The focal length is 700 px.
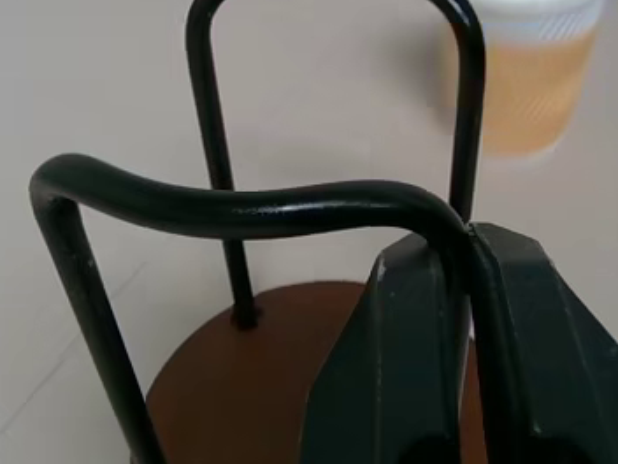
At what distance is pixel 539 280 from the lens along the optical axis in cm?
7.5

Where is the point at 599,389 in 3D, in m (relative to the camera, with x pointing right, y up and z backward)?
(0.028, -0.015, -0.065)

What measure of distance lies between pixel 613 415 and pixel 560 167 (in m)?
0.263

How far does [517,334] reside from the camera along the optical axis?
0.227ft

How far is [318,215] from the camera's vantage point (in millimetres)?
75

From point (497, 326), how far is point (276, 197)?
0.087 feet

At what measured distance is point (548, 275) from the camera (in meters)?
0.076

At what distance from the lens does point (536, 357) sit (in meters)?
0.067

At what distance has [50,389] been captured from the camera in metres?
0.256

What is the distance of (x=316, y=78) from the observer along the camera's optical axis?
0.361 metres

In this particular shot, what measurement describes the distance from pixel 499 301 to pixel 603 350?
11 millimetres

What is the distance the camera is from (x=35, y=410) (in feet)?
0.822

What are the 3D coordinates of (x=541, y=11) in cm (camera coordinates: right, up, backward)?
(9.2, 8.7, -26.1)

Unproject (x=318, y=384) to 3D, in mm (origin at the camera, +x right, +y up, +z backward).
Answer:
(1, -15, -70)

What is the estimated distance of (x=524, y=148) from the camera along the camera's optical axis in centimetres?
31.2

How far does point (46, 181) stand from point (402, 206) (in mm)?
43

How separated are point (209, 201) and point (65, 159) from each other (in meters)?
0.023
